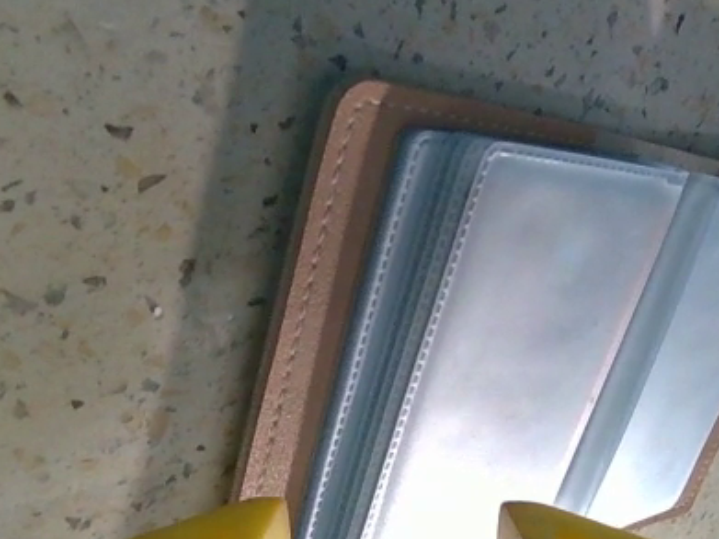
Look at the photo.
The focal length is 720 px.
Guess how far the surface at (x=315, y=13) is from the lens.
About 94 millimeters
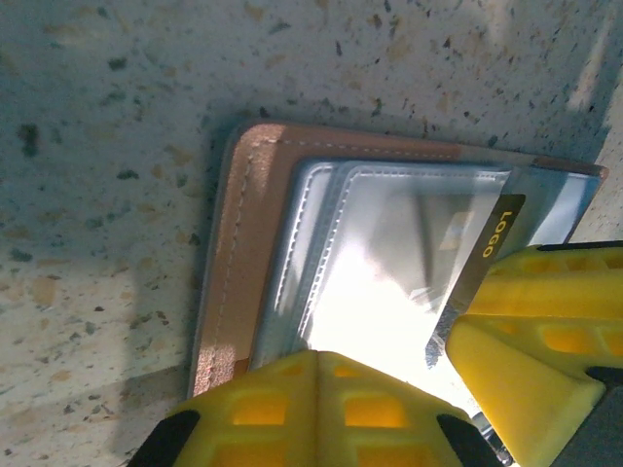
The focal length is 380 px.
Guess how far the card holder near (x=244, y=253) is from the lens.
About 70 millimeters
